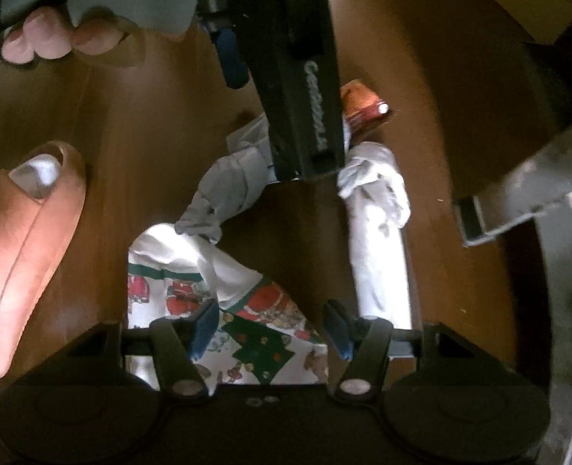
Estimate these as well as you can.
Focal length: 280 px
farther object (the spot at (65, 138) | the spot at (209, 255)): the spot at (65, 138)
depth at the spot at (230, 431): 4.1 cm
the spot at (53, 346) observed depth: 19.6 cm
